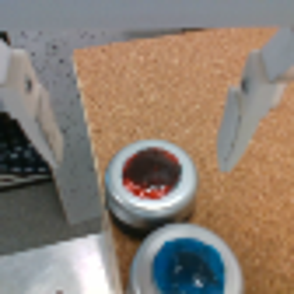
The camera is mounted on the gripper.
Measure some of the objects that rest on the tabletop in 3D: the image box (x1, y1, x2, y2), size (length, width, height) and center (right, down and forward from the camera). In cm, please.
- silver blue round container: [105, 140, 196, 228]; [6.5, 6.2, 3.8]; [0.4, 3.2, 27.3] cm
- silver red round container: [105, 140, 196, 228]; [6.3, 6.2, 4.3]; [0.3, 3.0, 27.1] cm

